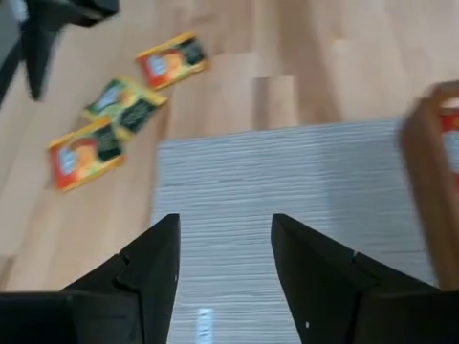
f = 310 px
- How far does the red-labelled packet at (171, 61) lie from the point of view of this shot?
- Around 37.0 cm.
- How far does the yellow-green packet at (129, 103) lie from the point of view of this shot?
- Around 35.0 cm.
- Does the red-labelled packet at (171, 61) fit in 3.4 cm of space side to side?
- No.
